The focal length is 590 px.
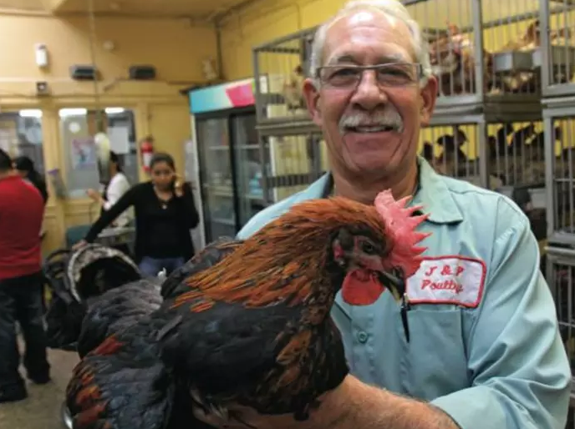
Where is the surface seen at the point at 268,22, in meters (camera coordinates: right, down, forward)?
(-0.22, -2.22, 6.81)

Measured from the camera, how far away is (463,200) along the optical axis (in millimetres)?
1257

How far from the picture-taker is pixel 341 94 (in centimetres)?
126

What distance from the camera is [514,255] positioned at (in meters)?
1.13

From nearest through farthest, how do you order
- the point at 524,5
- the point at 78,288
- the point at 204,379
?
1. the point at 204,379
2. the point at 78,288
3. the point at 524,5

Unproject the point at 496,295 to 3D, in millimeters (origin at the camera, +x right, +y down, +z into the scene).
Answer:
(386, 149, 1098)

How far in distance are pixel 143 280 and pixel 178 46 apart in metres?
6.97

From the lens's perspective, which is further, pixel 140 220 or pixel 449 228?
pixel 140 220

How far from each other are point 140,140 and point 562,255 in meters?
6.51

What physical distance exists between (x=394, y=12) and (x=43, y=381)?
14.6ft

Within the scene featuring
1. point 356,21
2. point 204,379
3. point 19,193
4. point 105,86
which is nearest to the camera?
point 204,379

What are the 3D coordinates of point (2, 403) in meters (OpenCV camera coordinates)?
(-2.10, 1.39, 4.35)

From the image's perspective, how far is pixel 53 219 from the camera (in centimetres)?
728

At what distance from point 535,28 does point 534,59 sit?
0.78 feet

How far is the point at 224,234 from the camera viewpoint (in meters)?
7.11

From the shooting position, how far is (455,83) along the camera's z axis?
2.55 meters

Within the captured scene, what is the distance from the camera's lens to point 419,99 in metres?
1.29

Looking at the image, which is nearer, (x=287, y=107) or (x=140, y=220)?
(x=287, y=107)

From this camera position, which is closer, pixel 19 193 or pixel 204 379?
pixel 204 379

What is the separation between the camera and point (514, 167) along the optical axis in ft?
8.66

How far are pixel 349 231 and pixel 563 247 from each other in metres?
1.45

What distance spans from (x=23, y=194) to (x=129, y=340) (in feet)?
11.8

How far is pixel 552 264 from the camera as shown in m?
2.12
